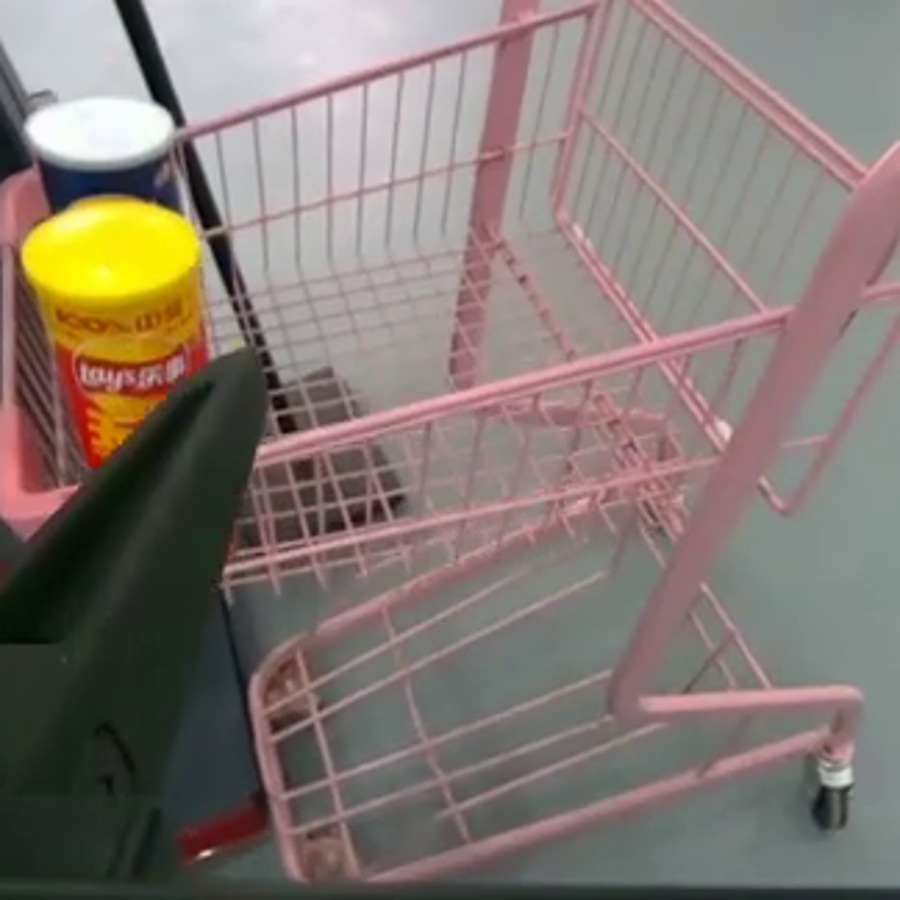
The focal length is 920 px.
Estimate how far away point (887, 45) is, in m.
2.295
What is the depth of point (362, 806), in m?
0.960
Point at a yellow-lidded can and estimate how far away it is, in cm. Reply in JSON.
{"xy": [109, 256], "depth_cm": 37.5}
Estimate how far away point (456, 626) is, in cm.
112.8
